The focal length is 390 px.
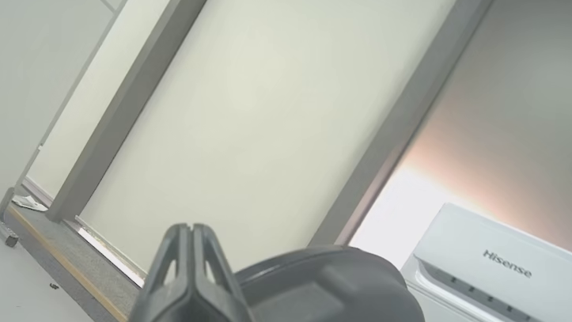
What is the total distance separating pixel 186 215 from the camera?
186.9 cm

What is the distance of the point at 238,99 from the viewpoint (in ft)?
6.414

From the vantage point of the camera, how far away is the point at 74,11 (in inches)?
62.73

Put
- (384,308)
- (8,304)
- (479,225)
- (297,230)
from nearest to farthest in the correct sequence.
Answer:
(384,308) < (479,225) < (8,304) < (297,230)

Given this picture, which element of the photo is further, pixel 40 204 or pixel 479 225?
pixel 40 204

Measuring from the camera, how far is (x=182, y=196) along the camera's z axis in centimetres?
190.8

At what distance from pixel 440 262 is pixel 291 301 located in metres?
0.380

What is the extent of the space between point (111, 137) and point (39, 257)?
776 mm

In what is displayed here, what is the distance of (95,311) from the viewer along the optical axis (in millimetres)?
1491

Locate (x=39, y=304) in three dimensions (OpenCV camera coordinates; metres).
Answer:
(-0.955, 0.561, 1.326)

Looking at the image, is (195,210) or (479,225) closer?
(479,225)

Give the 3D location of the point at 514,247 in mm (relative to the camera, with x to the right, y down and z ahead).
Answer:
(283, 111, 549)

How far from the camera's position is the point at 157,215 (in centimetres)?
193.2

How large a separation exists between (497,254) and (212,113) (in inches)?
63.44

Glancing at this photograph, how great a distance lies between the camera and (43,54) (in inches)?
61.32

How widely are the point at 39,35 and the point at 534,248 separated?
5.815 ft

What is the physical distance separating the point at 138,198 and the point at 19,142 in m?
0.657

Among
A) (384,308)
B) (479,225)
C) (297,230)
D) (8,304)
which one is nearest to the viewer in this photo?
(384,308)

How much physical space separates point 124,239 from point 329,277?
1960 millimetres

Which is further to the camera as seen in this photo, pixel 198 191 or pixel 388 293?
pixel 198 191

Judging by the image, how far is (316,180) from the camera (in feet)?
5.655

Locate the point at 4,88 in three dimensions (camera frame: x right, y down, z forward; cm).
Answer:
(-118.8, -32.3, 147.2)

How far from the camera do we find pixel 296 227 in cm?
168.7
